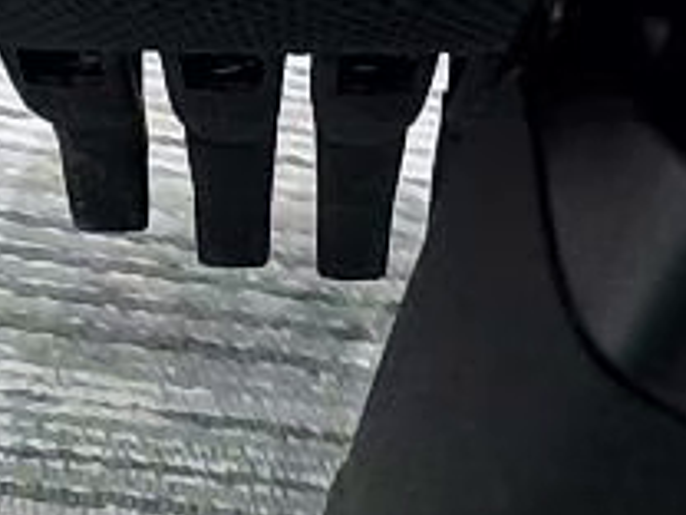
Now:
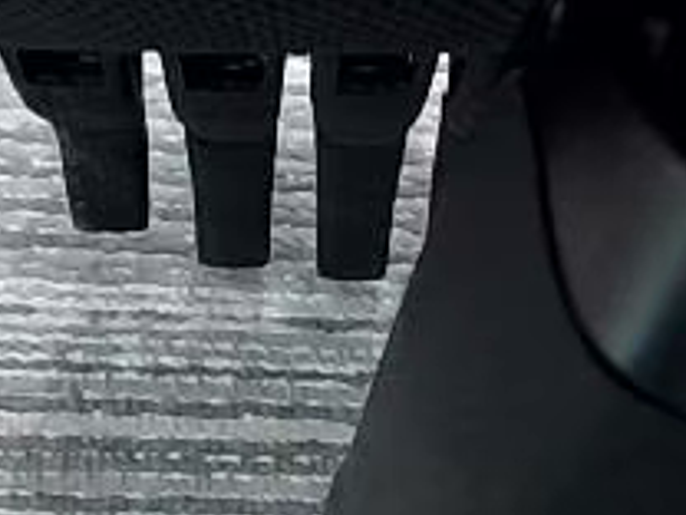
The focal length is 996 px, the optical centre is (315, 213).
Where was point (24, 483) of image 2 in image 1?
out of view
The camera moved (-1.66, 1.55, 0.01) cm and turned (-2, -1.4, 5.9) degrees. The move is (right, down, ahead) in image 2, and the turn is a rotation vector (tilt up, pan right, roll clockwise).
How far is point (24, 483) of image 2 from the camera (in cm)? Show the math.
Same point in image 1: out of view, so can't triangulate
Depth ≈ 20.0 cm
